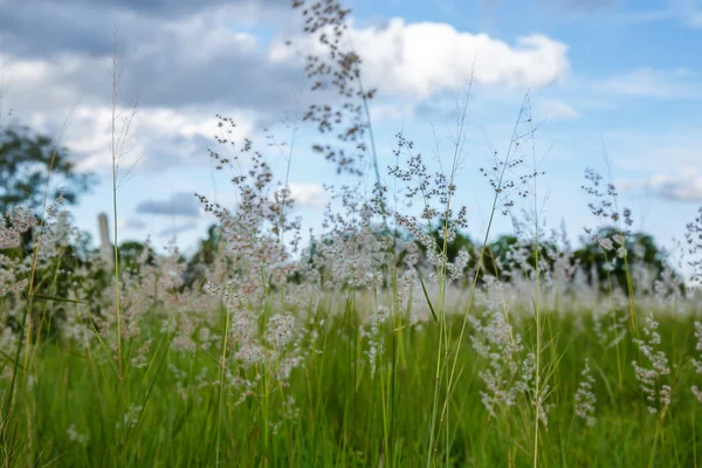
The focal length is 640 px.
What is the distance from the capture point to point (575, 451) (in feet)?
13.2

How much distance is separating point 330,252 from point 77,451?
1.85m

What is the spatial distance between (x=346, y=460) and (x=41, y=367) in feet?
6.86

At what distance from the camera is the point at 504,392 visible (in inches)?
132

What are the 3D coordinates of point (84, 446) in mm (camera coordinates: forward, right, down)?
(3359, -1392, 1110)

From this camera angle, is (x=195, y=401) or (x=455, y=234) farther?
(x=195, y=401)

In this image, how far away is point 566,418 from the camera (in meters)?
4.59

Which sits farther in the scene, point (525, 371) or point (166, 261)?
point (166, 261)

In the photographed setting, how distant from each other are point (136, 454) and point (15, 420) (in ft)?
2.01

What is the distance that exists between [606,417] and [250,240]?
3643 mm

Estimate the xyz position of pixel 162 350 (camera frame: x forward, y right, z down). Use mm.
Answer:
(5059, -1488, 917)

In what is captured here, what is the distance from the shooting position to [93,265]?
5.58m

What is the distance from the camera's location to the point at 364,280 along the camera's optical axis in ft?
9.22

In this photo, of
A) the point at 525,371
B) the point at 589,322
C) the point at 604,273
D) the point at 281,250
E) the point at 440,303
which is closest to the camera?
the point at 440,303

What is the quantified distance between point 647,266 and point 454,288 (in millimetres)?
5476

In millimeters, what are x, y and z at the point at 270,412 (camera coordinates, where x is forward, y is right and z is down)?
(3229, -403, 897)

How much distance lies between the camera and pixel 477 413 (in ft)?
16.1

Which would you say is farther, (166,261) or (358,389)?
(166,261)

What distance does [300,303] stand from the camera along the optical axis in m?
3.31

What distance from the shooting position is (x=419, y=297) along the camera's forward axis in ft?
11.9

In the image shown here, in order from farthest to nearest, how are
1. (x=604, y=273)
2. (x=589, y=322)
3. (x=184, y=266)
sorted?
1. (x=604, y=273)
2. (x=589, y=322)
3. (x=184, y=266)

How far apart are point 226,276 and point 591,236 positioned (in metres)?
1.98

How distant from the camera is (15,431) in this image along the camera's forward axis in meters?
2.83
